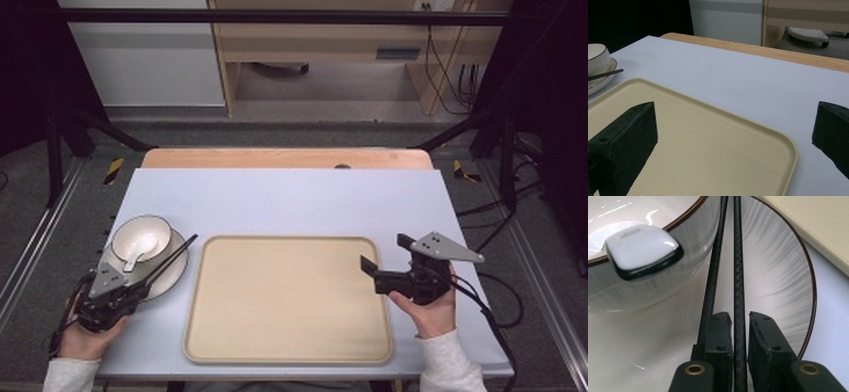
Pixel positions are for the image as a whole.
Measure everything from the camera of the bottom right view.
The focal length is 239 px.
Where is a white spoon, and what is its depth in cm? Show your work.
Location: (641, 250)
Endpoints: (612, 263), (671, 237)
Size in the image = sqrt((671 - 612)^2 + (263 - 237)^2) = 64 px
True size: about 1.6 cm
Depth = focal length * true size / size in the image = 239 * 1.6 / 64 = 6.0 cm
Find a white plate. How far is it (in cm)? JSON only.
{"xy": [767, 281], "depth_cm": 14.7}
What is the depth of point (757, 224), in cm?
15.6
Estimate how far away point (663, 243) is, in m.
0.061
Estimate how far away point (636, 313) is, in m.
0.149
